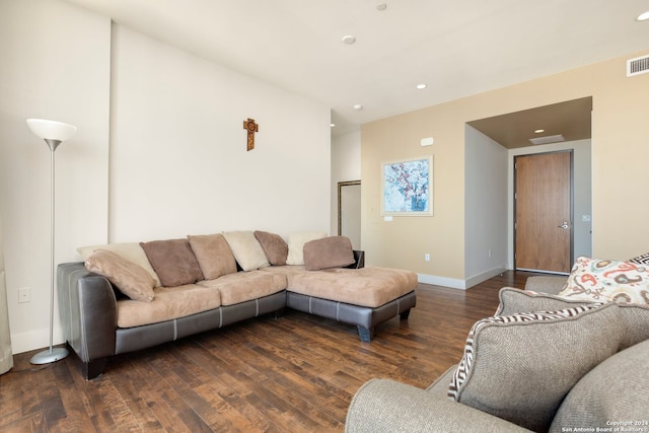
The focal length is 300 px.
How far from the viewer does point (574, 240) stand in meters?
5.54

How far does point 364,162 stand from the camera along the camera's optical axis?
5.87 metres

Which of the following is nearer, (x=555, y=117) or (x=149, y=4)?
(x=149, y=4)

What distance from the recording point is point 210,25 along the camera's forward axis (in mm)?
2904

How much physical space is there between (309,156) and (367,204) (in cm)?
162

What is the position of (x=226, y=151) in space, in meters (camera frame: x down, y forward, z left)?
(-0.82, 3.79, 1.24)

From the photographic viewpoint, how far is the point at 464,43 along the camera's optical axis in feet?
10.3

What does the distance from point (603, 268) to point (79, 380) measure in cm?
336

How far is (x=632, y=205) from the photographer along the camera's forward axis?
3.35m

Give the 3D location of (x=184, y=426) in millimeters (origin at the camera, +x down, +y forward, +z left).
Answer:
(1099, 1570, 735)

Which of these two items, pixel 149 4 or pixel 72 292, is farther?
pixel 149 4

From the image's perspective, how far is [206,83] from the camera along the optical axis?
3.60 meters

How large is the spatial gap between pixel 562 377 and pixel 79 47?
12.6 feet

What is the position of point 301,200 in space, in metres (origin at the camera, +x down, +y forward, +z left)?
(-0.26, 4.75, 0.36)

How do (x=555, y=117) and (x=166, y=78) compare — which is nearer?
(x=166, y=78)

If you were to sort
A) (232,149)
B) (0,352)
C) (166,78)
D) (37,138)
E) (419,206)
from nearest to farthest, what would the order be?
(0,352) → (37,138) → (166,78) → (232,149) → (419,206)

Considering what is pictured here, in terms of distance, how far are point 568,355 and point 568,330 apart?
59 millimetres

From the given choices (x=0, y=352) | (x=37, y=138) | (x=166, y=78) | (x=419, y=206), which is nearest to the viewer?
(x=0, y=352)

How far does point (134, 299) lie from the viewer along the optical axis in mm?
2297

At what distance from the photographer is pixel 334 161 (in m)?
7.04

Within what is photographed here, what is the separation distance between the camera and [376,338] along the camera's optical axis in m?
2.75

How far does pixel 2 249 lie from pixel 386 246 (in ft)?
15.8

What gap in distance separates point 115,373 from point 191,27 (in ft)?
10.1
